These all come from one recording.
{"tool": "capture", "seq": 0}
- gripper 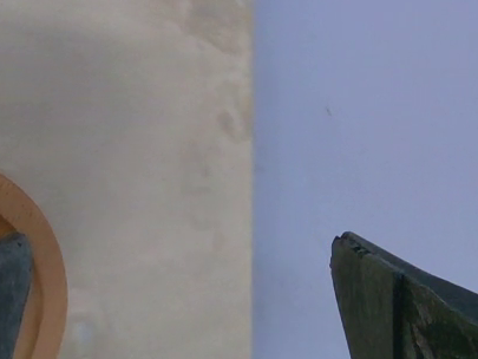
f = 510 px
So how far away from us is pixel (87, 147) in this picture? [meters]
0.18 meters.
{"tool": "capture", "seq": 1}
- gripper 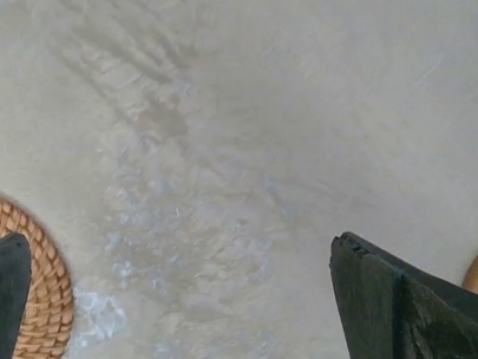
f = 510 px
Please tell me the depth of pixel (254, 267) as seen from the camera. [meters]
0.24 meters or so.
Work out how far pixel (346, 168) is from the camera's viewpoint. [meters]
Maybe 0.24 meters.
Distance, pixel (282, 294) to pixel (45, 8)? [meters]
I get 0.16 meters.
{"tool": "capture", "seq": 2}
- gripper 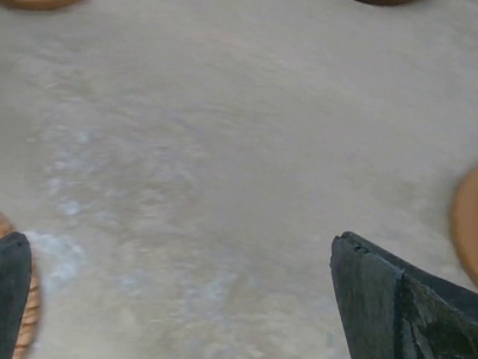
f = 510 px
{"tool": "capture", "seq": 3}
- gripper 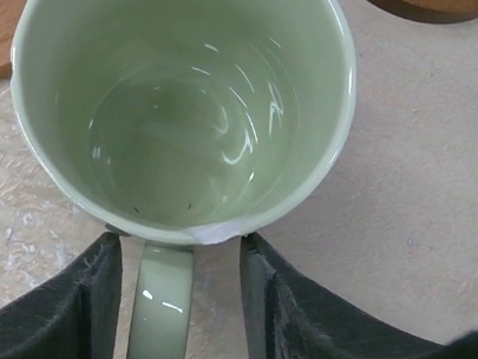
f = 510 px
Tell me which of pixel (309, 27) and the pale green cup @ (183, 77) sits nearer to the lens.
That would be pixel (309, 27).
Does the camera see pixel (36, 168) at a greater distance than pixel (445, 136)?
Nope
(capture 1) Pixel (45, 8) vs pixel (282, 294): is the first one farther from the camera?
Nope
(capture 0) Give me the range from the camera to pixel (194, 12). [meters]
0.22 meters.
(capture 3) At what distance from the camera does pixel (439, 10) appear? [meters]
It's about 0.23 meters away.
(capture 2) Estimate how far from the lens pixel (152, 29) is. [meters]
Looks like 0.29 meters.
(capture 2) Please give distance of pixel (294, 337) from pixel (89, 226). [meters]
Close to 0.12 meters.
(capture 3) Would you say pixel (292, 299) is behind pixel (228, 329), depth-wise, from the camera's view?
Nope
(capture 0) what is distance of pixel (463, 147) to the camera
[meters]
It's roughly 0.25 meters from the lens.
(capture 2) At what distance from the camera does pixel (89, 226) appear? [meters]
Roughly 0.25 meters.
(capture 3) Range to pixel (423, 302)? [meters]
Somewhere near 0.22 meters.
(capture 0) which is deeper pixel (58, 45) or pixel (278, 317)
The more distant is pixel (278, 317).
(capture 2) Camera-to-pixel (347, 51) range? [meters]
Around 0.31 meters.
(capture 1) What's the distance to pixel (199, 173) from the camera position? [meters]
0.22 meters from the camera.
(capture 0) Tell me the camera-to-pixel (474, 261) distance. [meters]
Around 0.24 meters.
